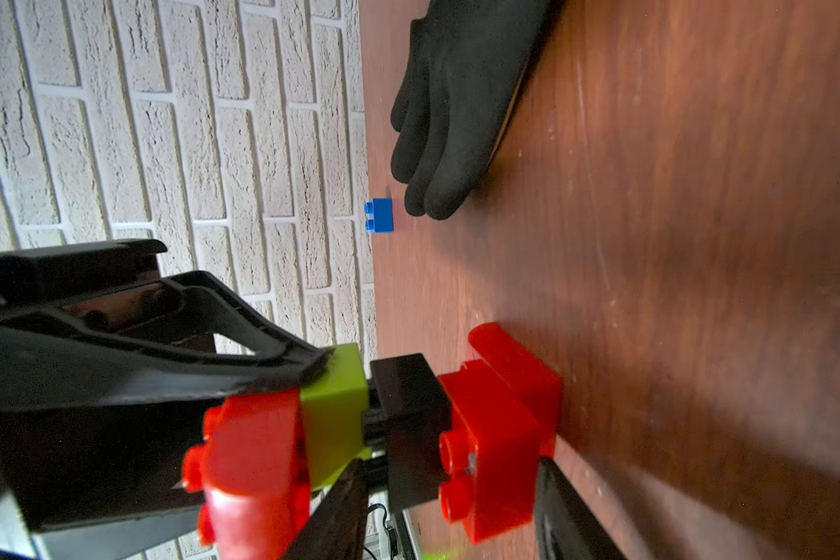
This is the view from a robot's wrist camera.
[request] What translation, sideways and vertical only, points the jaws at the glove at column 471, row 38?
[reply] 0.4 centimeters right; 10.6 centimeters up.
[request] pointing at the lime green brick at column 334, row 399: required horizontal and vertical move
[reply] 4.0 centimeters left; 1.0 centimeters up.
